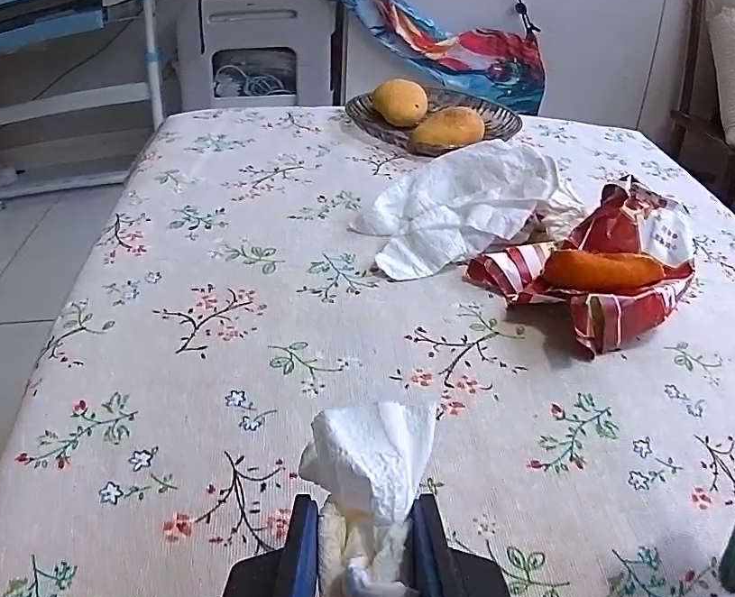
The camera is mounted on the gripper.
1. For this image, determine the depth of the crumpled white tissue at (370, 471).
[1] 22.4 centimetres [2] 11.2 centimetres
[2] 11.2 centimetres
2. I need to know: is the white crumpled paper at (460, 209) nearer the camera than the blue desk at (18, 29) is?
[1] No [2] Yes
[2] Yes
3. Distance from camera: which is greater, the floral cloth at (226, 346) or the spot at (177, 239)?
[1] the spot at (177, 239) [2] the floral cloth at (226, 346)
[1] the spot at (177, 239)
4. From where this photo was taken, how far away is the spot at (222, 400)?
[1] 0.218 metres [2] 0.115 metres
[1] 0.218 metres
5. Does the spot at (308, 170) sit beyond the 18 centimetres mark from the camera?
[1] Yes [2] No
[1] Yes
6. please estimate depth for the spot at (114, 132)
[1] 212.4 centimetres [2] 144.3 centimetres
[2] 144.3 centimetres
